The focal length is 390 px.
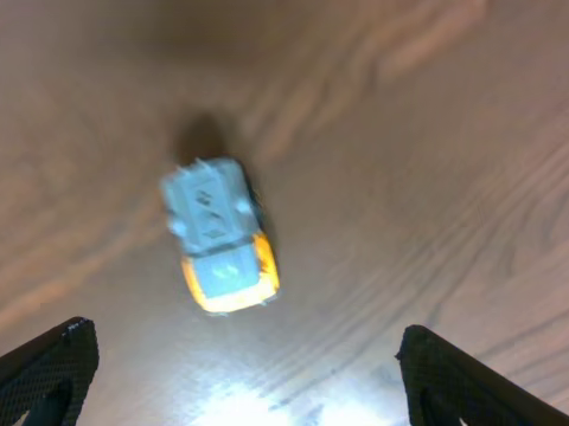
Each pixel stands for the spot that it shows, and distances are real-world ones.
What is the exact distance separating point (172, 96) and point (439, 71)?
0.676 feet

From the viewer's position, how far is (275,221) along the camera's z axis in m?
0.297

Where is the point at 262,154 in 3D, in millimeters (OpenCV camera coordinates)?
(-17, -45, 295)

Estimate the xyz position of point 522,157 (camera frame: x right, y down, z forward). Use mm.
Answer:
(182, -43, 314)

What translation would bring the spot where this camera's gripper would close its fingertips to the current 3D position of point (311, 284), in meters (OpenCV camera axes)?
(0.030, 0.021, 0.206)

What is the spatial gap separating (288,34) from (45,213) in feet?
0.764

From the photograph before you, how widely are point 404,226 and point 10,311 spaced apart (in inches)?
12.36

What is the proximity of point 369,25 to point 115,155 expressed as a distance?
219 mm

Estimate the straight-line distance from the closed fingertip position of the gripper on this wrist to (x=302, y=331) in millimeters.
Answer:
215

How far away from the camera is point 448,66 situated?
30.8 cm

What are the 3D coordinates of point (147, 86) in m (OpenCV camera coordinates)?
(-0.105, -0.097, 0.285)

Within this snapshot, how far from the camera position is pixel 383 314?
0.306 m

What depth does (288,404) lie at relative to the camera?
0.300m

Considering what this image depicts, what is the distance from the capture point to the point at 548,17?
0.314 meters

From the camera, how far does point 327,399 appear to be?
30.3cm

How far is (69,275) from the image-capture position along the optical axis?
282 millimetres

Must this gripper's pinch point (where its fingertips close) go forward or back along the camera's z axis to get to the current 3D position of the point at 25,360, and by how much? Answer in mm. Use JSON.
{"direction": "back", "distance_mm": 28}

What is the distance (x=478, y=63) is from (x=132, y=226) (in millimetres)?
295

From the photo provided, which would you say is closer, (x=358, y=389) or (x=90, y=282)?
(x=90, y=282)

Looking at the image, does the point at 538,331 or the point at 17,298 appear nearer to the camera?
the point at 17,298

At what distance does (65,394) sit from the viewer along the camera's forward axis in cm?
7.8

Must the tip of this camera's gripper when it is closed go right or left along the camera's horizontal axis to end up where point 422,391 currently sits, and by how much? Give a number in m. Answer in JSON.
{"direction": "right", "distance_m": 0.040}

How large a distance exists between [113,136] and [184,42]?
0.091 m

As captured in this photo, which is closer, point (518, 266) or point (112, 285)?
point (112, 285)

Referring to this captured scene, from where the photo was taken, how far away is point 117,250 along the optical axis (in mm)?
286
